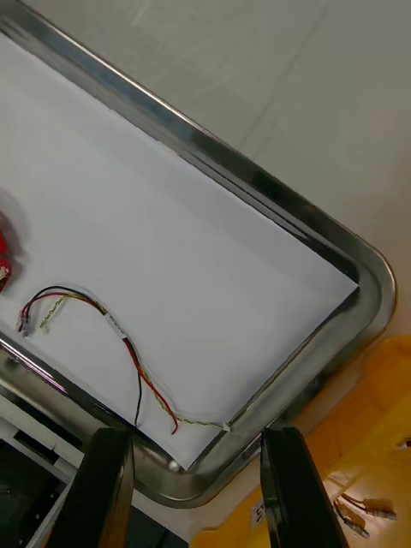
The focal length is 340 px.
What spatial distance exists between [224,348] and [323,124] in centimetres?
16.7

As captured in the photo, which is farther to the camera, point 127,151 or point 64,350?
point 64,350

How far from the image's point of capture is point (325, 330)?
22.9cm

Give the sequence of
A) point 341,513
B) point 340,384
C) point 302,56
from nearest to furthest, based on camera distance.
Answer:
point 302,56 < point 340,384 < point 341,513

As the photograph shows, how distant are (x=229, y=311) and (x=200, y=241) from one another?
0.055 metres

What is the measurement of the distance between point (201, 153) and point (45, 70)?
5.07 inches

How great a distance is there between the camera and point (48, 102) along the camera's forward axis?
231 millimetres

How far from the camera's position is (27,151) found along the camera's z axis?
9.59 inches

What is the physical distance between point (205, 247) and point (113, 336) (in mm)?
106

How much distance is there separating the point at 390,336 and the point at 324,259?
0.074m

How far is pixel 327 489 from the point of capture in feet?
0.643

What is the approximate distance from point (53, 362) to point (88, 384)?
0.118 ft

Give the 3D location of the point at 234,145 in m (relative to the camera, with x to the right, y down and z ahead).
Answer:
(0.023, -0.083, 0.219)

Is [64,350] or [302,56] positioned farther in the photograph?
[64,350]

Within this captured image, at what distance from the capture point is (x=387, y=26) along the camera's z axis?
18.8cm

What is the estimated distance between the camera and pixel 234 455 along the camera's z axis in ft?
0.824

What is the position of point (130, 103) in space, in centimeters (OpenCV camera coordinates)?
(-3.9, -9.8, 19.3)

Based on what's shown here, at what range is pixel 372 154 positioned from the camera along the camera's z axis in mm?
206

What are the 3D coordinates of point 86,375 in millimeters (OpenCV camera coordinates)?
(-96, 87, 289)

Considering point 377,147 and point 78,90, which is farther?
point 78,90

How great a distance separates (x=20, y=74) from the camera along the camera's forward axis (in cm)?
22.9

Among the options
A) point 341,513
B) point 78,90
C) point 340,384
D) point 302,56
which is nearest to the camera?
point 302,56

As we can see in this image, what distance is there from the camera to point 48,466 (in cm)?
57.0
